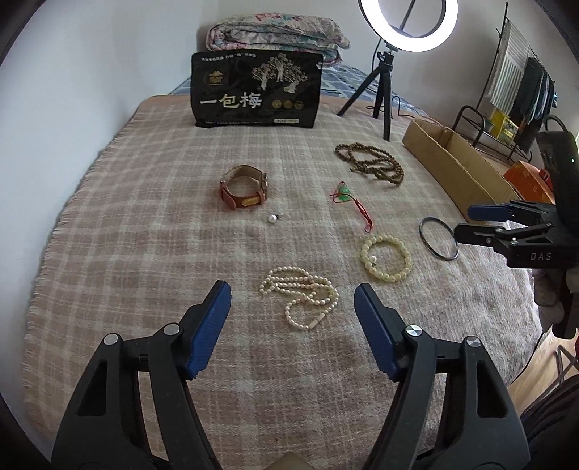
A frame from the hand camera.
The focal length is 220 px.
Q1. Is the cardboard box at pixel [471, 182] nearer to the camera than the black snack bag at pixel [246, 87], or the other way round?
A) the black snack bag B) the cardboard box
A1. B) the cardboard box

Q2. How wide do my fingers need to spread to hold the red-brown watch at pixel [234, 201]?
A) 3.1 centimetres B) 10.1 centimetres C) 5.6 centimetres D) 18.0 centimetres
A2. C) 5.6 centimetres

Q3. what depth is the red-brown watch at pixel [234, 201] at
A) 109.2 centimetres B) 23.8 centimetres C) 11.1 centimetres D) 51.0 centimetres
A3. B) 23.8 centimetres

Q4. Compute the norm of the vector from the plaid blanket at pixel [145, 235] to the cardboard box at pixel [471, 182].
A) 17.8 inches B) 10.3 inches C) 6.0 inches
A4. A) 17.8 inches

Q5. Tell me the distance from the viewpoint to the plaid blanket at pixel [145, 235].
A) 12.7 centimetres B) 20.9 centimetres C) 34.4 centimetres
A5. B) 20.9 centimetres

